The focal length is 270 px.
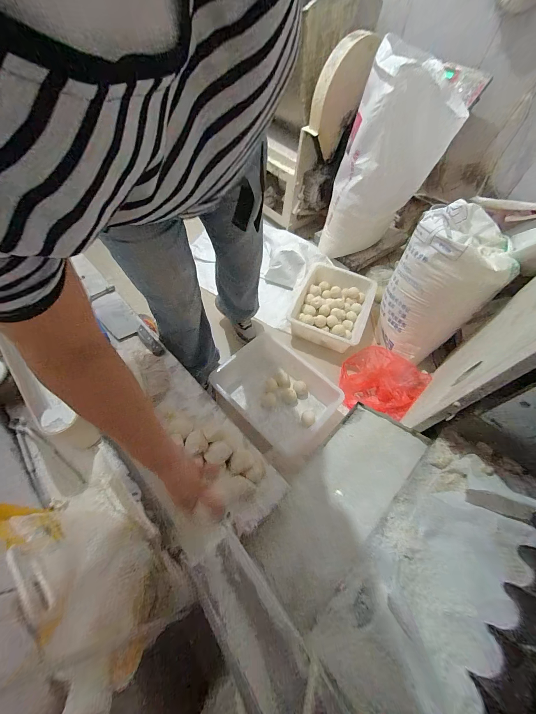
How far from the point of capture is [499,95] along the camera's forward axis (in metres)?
1.049

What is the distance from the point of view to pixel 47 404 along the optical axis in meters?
0.567

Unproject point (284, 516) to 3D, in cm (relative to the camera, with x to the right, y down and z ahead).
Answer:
(3.7, 36.6, 62.8)

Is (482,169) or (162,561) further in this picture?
(482,169)

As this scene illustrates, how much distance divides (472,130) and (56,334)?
66.89 inches

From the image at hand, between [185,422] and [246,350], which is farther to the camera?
[246,350]

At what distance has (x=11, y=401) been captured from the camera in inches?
25.87

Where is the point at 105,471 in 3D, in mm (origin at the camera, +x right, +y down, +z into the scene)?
(-357, 251, 601)

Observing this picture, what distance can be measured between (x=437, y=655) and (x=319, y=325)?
3.337 feet

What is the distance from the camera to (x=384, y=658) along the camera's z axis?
41.6 cm

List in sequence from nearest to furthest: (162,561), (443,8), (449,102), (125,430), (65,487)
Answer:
(125,430) < (162,561) < (65,487) < (449,102) < (443,8)

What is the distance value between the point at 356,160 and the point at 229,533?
134.9cm

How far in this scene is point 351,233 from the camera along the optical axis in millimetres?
1323

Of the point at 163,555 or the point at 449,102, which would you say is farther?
the point at 449,102

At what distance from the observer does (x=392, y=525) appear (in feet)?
1.754

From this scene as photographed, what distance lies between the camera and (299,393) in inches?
43.50

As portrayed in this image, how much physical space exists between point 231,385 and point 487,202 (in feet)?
3.671

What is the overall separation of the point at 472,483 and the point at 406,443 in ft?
0.537

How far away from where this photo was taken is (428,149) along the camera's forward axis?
39.79 inches

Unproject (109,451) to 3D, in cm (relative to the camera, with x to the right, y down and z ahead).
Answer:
(-32.9, 19.6, 56.6)

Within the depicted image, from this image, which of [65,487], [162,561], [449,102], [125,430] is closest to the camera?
[125,430]

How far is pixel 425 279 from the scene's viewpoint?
0.949m

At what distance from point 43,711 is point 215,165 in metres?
0.647
